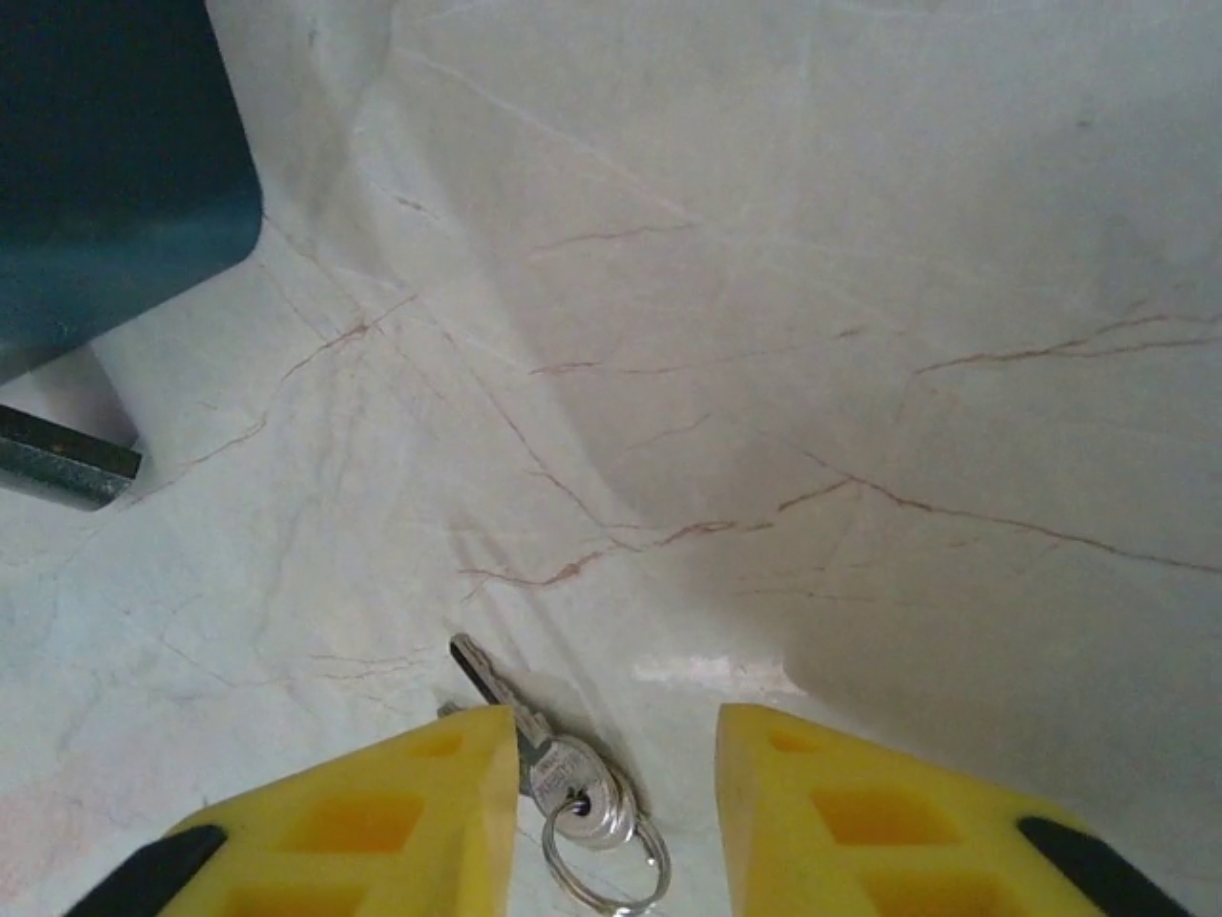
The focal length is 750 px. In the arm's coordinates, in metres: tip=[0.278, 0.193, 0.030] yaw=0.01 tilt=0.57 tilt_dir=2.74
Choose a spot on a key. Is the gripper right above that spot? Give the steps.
Key: pixel (562, 768)
Spot straight below the gripper: (684, 671)
Error right in the picture ≈ -0.020 m
Error up in the picture ≈ -0.022 m
Picture right, in the arm's axes = (cos(yaw), sin(yaw)) = (cos(0.01), sin(0.01)) = (1.000, 0.010)
Picture up, in the arm's axes = (-sin(yaw), cos(yaw)) = (-0.010, 1.000)
Move = error right * picture right + error up * picture up = -0.020 * (1.000, 0.010) + (-0.022) * (-0.010, 1.000) = (-0.020, -0.022) m
Target = tip + move = (0.278, 0.193) + (-0.020, -0.022) = (0.258, 0.171) m
Distance to move = sqrt((-0.020)^2 + (-0.022)^2) = 0.030 m
Lined up (within 0.02 m)? 0.030 >= 0.02, so no
